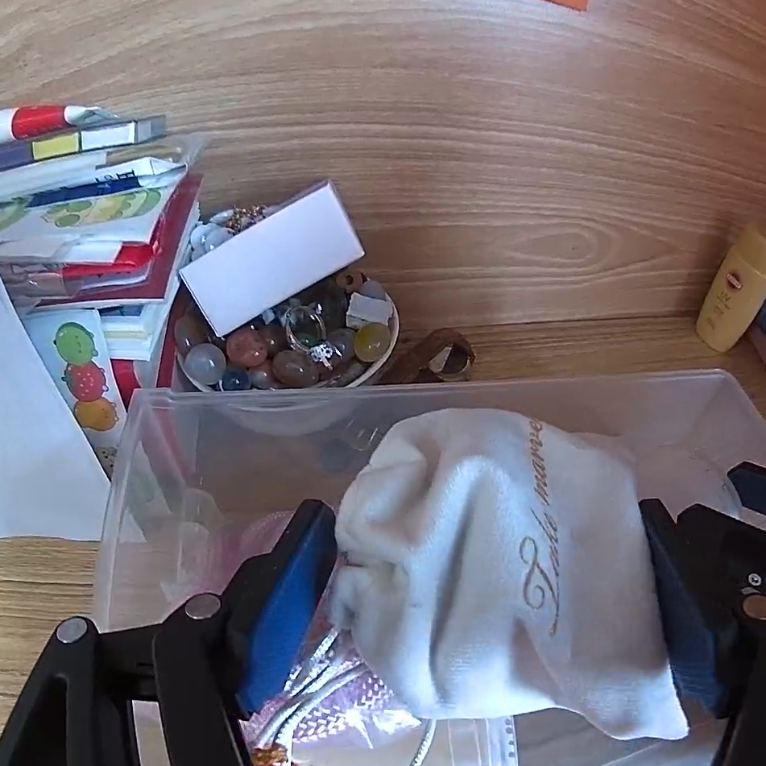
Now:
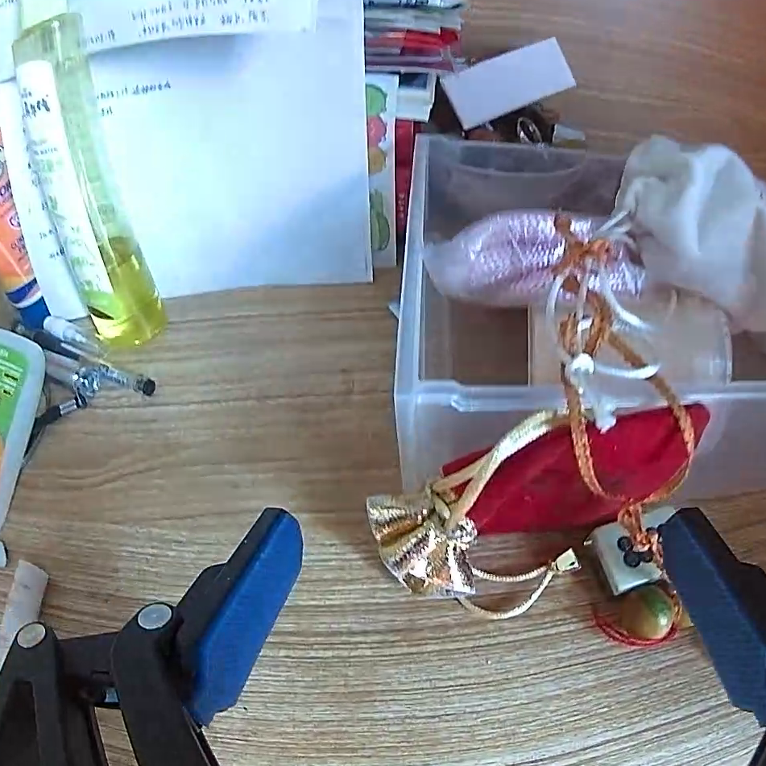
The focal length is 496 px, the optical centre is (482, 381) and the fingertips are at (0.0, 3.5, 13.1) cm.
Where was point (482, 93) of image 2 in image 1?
[235, 287]
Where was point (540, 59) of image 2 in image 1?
[311, 225]
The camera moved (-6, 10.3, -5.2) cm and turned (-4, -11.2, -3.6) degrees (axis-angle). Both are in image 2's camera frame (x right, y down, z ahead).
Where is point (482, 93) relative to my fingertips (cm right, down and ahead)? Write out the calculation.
Match in image 1: (235, 287)
Lens distortion: too large to triangulate
Depth: about 24.1 cm
Right of the camera: about 0.0 cm
Down from the camera: about -15.9 cm
Offset = (right, down, depth) - fingertips = (0.0, -15.9, 24.1) - (0.0, 3.5, 13.1) = (0.0, -19.4, 11.0) cm
If I closed now, would that point be between the fingertips? no
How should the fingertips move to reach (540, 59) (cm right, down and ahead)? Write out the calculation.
Match in image 1: (311, 225)
Lens distortion: too large to triangulate
Depth: about 23.2 cm
Right of the camera: about 3.2 cm
Down from the camera: about -17.9 cm
Offset = (right, down, depth) - fingertips = (3.2, -17.9, 23.2) - (0.0, 3.5, 13.1) = (3.2, -21.4, 10.1) cm
If I closed now, would that point be between the fingertips? no
